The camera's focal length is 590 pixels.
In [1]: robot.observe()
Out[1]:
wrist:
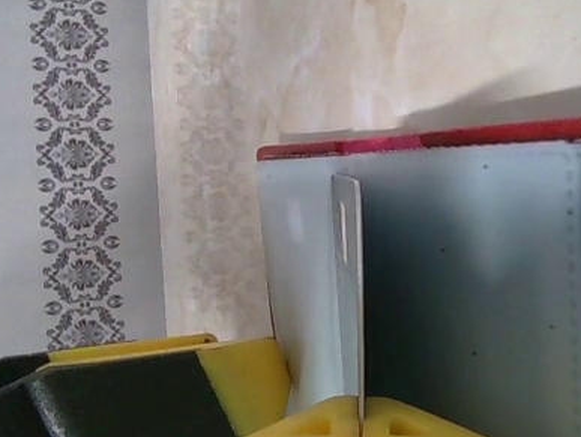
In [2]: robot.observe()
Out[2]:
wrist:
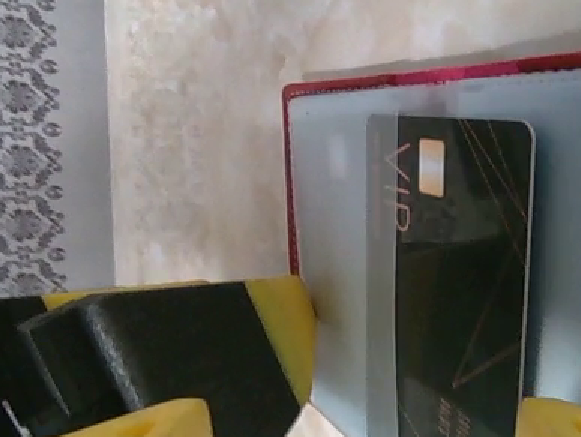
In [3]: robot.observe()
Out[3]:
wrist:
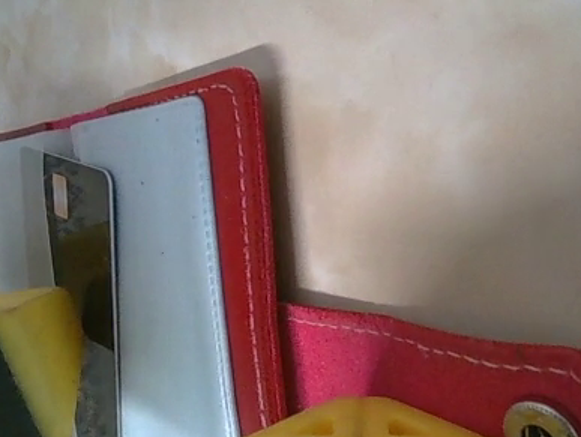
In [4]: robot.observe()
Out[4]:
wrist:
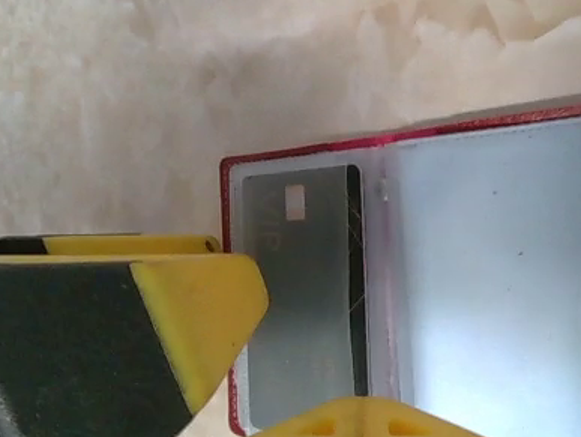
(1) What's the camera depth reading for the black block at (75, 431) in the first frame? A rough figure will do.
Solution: That's 5 inches.
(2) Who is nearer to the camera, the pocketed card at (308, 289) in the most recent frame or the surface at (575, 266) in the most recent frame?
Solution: the surface at (575, 266) in the most recent frame
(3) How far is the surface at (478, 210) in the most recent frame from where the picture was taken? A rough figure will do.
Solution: The surface at (478, 210) in the most recent frame sits about 6 inches away.
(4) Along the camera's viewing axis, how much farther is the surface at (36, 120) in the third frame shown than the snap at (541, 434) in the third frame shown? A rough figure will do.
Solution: The surface at (36, 120) in the third frame shown sits 5 inches further back.
